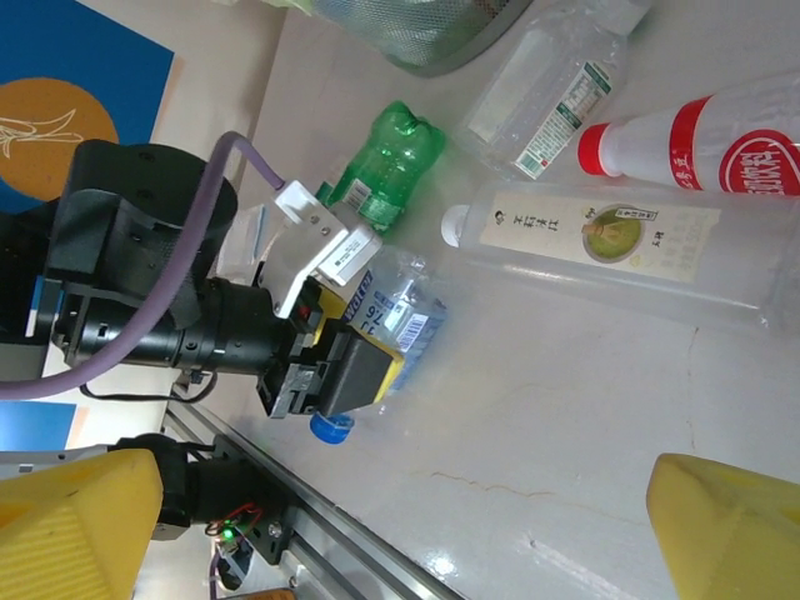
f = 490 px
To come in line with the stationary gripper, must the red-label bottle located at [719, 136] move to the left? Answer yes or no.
Yes.

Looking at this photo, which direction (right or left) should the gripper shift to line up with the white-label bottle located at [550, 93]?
right

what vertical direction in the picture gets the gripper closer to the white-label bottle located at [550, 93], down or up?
up

